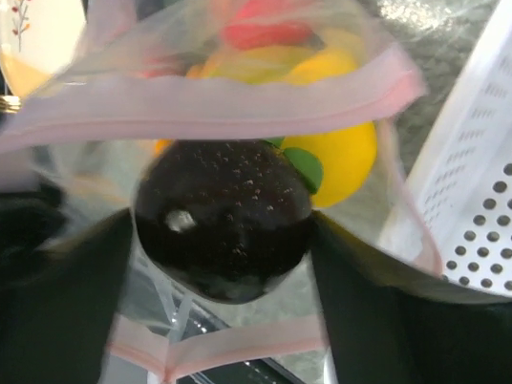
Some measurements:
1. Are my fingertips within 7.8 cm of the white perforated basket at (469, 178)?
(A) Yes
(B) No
B
